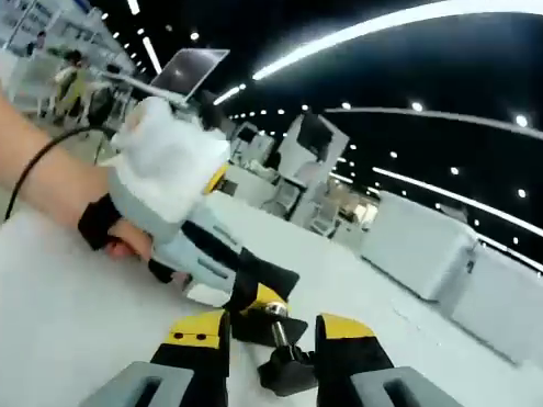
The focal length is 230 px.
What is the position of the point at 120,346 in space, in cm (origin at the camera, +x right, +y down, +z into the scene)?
(-8.6, 8.0, 9.1)

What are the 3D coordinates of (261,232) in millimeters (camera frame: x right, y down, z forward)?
(-22, 64, 518)

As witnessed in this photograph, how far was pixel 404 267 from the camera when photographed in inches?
26.85

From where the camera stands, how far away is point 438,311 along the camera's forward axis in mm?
523

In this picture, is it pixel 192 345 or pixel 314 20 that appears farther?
pixel 314 20

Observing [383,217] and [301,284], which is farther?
[383,217]

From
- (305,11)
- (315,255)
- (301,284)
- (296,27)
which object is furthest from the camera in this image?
(296,27)

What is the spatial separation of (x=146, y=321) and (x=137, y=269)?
5.6 cm

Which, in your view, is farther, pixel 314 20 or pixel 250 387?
pixel 314 20

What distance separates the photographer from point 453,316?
0.465 m

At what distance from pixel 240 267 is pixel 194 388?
0.138m

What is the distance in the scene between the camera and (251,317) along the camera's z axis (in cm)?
15.2

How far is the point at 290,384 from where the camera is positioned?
99mm

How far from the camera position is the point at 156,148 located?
0.375 feet

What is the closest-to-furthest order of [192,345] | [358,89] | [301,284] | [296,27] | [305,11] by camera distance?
[192,345] < [301,284] < [305,11] < [296,27] < [358,89]

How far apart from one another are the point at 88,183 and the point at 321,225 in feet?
9.980

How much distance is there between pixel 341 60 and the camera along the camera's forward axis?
2830mm

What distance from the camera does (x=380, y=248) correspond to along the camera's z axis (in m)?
0.796

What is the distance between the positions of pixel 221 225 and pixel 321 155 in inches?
83.12

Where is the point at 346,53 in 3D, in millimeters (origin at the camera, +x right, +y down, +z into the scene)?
(1028, -2093, 2613)

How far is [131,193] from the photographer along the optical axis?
4.79 inches

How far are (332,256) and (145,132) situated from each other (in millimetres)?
607

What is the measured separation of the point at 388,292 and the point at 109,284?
596mm
